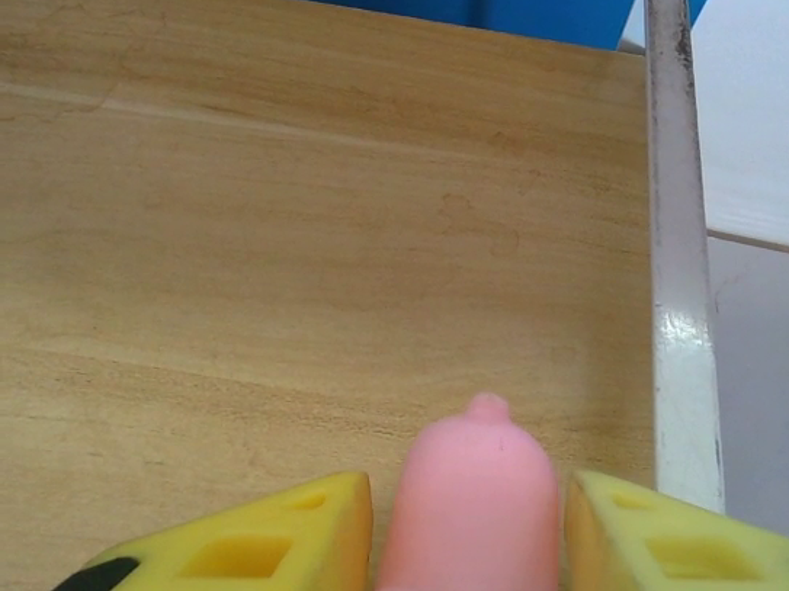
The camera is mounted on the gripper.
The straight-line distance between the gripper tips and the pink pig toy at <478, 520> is 0.007 m.
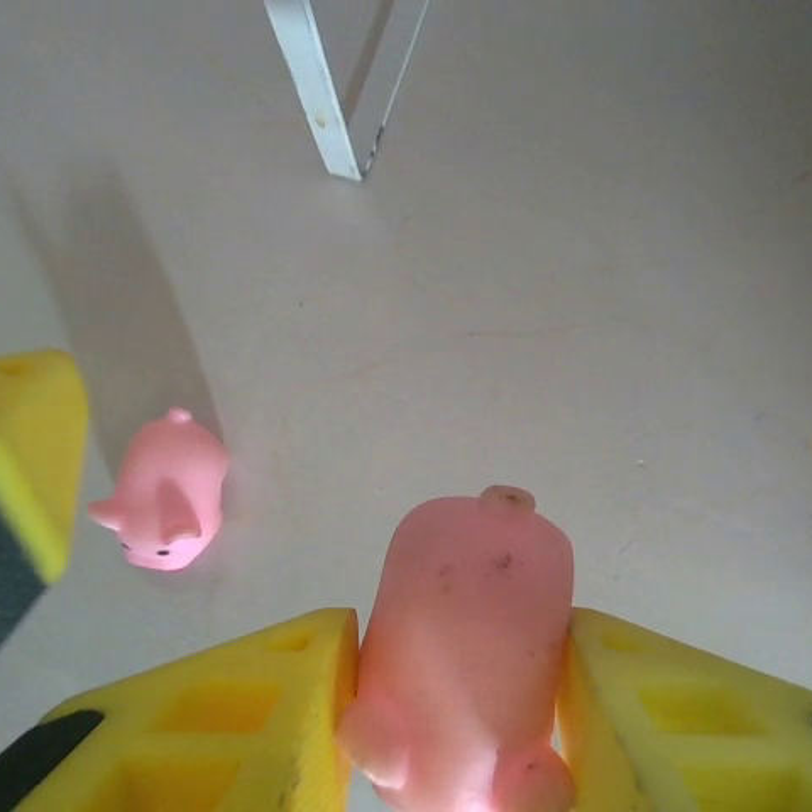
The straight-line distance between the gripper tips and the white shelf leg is 0.149 m.
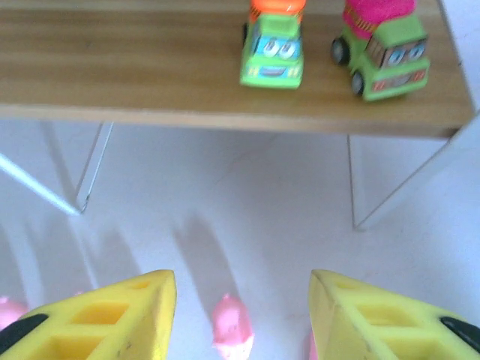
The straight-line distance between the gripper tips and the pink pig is 0.153 m.
